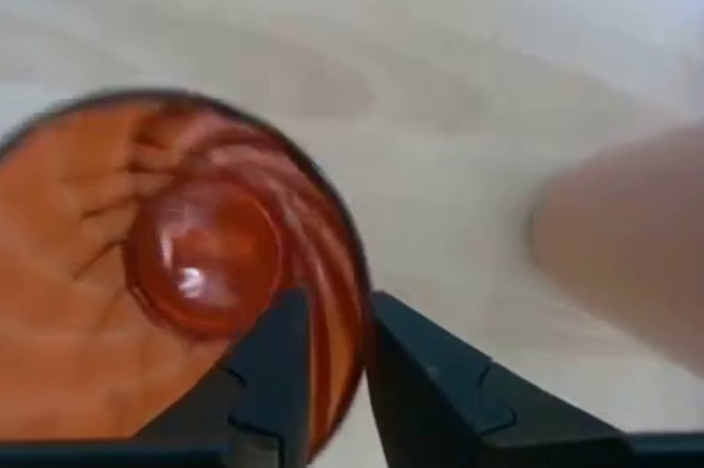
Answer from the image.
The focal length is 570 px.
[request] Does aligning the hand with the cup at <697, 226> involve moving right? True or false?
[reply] True.
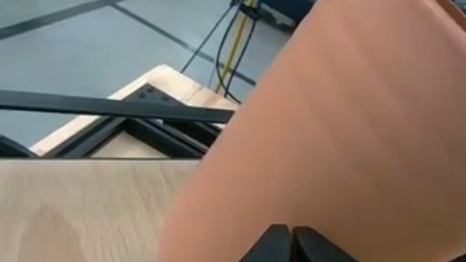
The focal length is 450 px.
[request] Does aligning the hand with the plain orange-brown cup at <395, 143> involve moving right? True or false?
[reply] True.
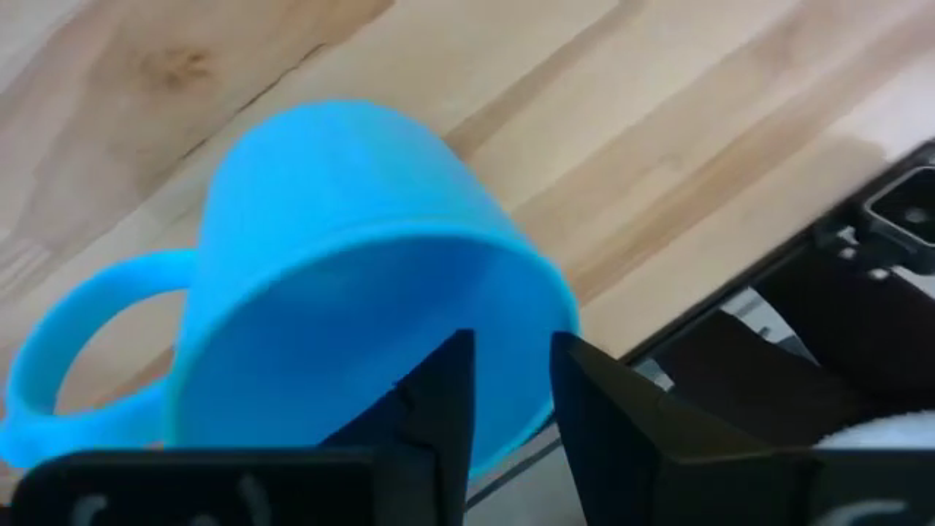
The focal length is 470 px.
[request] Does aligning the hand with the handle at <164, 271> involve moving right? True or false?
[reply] False.
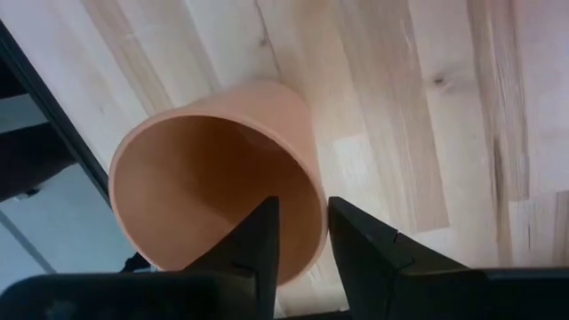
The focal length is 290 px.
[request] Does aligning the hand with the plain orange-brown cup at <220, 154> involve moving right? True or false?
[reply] False.
